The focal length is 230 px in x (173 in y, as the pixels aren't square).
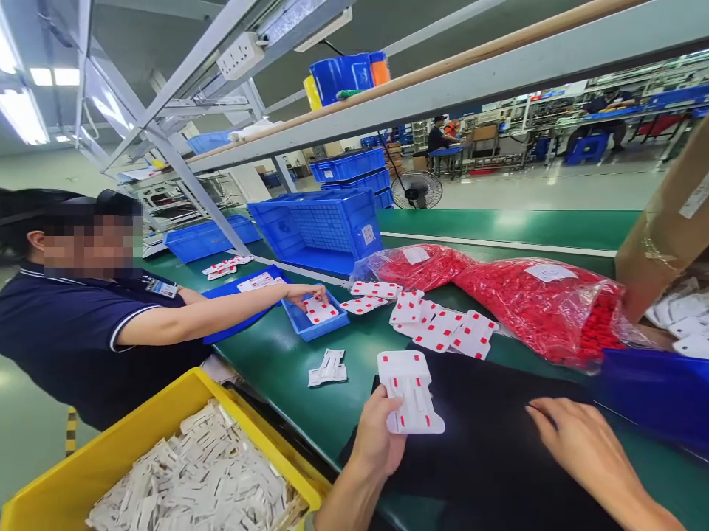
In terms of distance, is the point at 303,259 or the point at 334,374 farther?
the point at 303,259

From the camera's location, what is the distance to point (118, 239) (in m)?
0.571

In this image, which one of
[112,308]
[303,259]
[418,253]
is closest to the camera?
[112,308]

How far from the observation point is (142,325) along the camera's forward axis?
0.413m

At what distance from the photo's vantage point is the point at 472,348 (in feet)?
1.500

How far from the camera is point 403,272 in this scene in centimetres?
68.2

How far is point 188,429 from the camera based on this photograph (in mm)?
552

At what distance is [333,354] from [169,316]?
342 millimetres

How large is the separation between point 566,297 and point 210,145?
1.086m

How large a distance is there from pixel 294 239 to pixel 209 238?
535mm

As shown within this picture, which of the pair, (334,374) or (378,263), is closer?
(334,374)

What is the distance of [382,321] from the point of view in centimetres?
58.1

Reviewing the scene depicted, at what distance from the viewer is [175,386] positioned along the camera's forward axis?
0.548m

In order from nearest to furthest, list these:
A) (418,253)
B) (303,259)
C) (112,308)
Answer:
(112,308), (418,253), (303,259)

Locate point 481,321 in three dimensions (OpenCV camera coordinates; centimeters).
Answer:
(27.0, 15.9, 50.1)

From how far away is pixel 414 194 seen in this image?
4.862ft

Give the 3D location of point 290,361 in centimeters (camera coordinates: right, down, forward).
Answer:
(-15.0, 29.8, 53.1)

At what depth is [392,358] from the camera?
0.358m

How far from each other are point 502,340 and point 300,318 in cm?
47.4

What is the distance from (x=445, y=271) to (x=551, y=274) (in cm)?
22.8

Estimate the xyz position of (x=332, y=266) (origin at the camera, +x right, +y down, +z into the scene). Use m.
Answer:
(-0.094, 0.007, 0.951)

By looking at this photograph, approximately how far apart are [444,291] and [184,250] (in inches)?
52.99
